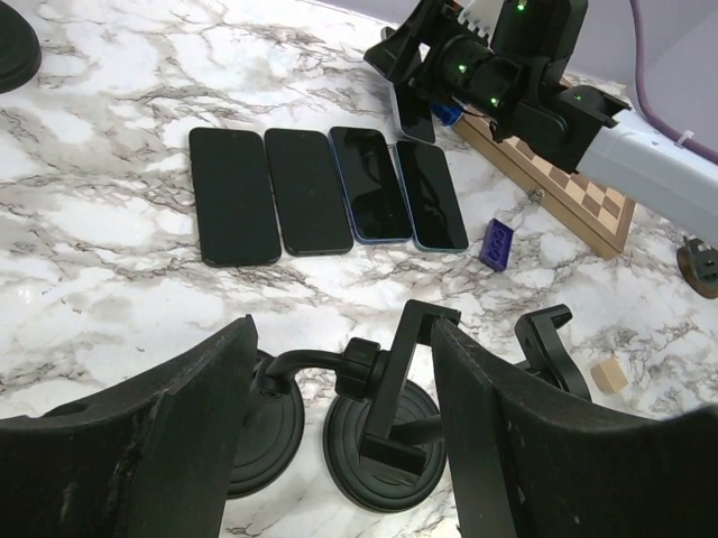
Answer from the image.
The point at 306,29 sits 566 mm from the camera.
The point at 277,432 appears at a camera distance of 335 mm.
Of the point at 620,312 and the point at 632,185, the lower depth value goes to the point at 632,185.
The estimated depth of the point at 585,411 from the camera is 72 mm.
